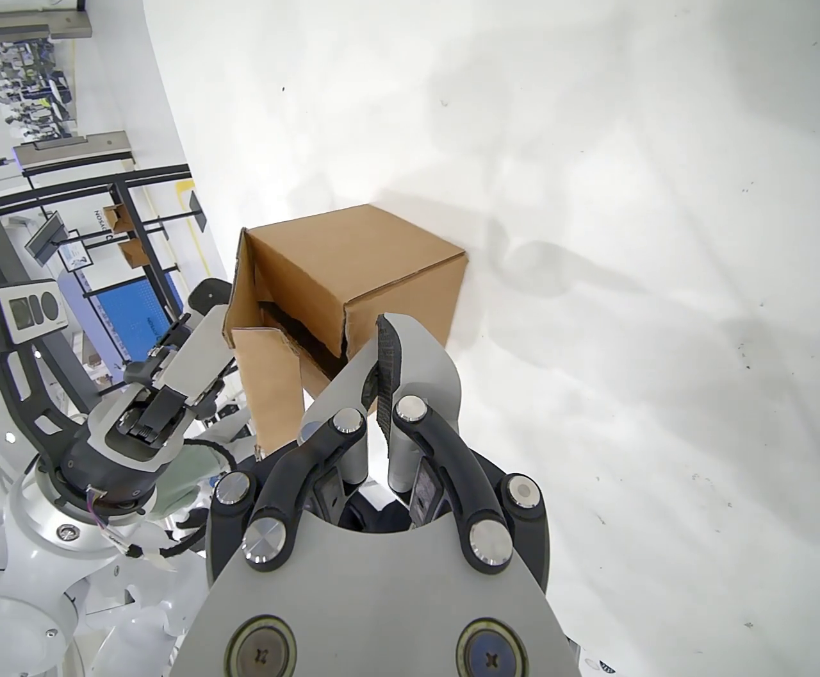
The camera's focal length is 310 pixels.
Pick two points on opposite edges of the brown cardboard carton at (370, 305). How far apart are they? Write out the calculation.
Real size ≈ 11.5 cm
Edge pixels: (233, 348), (462, 277)
Apparent size = sqrt((462 - 233)^2 + (348 - 277)^2) = 240 px
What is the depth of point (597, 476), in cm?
15.8
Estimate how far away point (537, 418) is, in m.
0.171
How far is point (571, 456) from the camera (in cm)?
16.5
